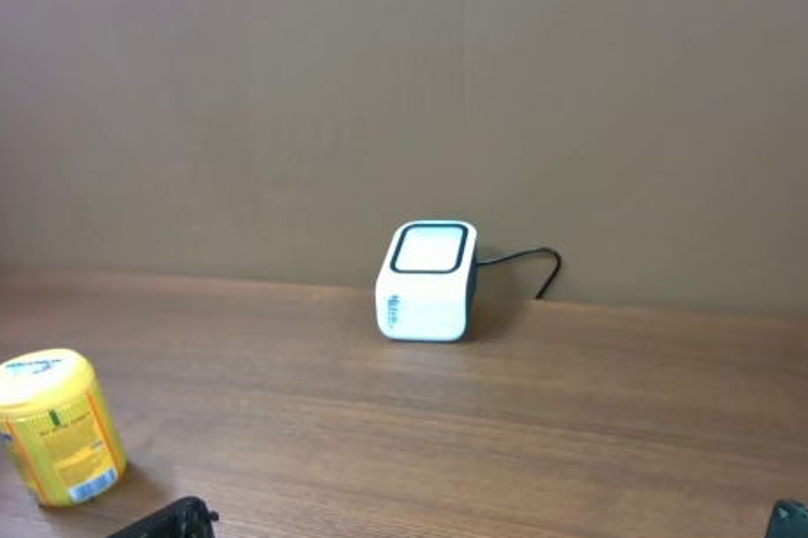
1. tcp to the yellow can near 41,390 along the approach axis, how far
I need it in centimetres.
About 21.4 cm.
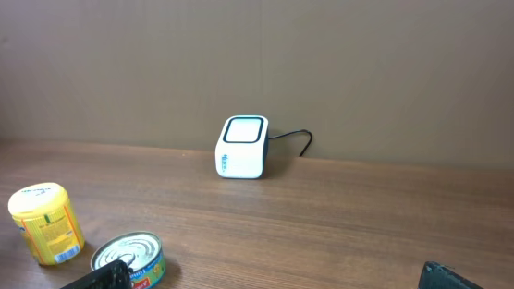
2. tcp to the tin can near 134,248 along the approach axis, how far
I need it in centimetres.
About 19.7 cm.
